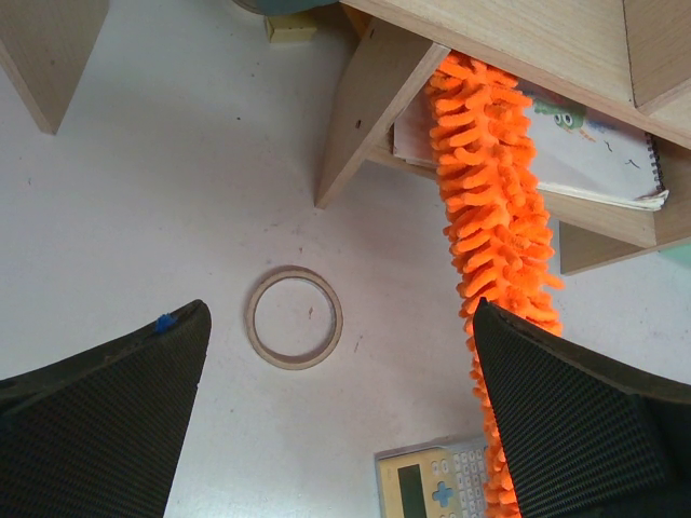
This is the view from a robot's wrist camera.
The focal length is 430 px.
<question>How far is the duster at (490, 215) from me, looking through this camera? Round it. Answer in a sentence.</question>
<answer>From the viewpoint of this photo, the duster at (490, 215) is 26 centimeters away.</answer>
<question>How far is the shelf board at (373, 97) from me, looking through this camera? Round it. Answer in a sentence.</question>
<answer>From the viewpoint of this photo, the shelf board at (373, 97) is 32 centimeters away.</answer>
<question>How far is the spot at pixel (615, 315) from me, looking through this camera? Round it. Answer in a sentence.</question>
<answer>From the viewpoint of this photo, the spot at pixel (615, 315) is 54 centimeters away.</answer>
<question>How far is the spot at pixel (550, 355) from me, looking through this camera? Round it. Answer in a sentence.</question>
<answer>From the viewpoint of this photo, the spot at pixel (550, 355) is 9 centimeters away.</answer>
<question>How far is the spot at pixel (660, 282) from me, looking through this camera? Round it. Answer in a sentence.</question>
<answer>From the viewpoint of this photo, the spot at pixel (660, 282) is 58 centimeters away.</answer>
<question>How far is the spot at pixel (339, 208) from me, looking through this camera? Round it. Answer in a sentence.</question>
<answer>From the viewpoint of this photo, the spot at pixel (339, 208) is 45 centimeters away.</answer>
